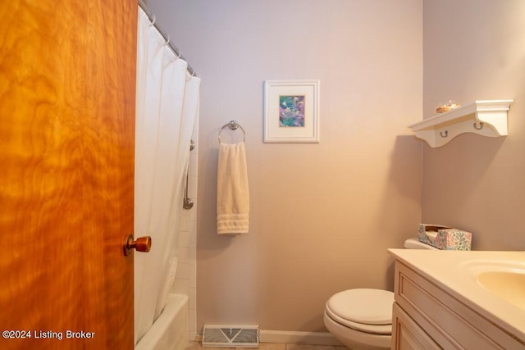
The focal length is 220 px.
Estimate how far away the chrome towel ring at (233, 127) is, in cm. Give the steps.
Edges: (218, 132), (245, 132)
Actual span ≈ 19.2 cm
Span in pixels = 245 − 218 = 27 px
Depth = focal length × actual span ÷ span in pixels = 220 × 19.2 ÷ 27 = 156.4 cm
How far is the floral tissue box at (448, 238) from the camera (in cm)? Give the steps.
Edges: (418, 234), (472, 240)
Actual span ≈ 27.1 cm
Span in pixels = √((472 − 418)² + (240 − 234)²) = 54 px
Depth = focal length × actual span ÷ span in pixels = 220 × 27.1 ÷ 54 = 110.4 cm
